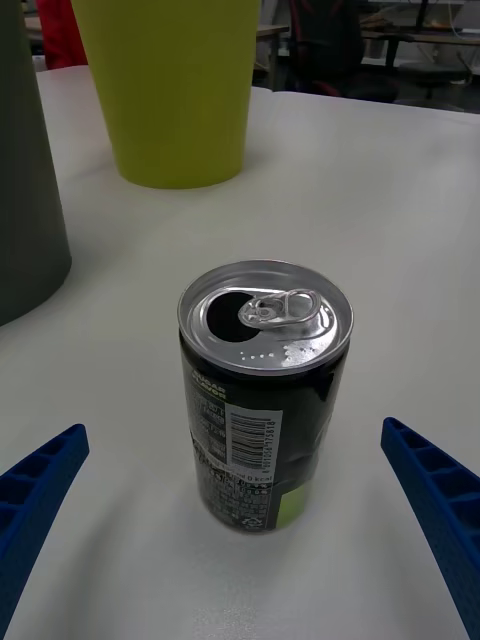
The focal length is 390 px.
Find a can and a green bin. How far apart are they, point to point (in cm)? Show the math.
Can: at (264, 391), depth ≈ 10.3 cm
Green bin: at (170, 84), depth ≈ 37.0 cm
Offset in the image plane ≈ 25.4 cm
Depth offset = 37.0 - 10.3 = 26.7 cm
Distance = √(offset in the image plane² + depth offset²) = √(25.4² + 26.7²) = 36.9 cm
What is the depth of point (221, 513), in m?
0.162
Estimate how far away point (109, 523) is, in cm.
17.1
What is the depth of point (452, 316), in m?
0.277
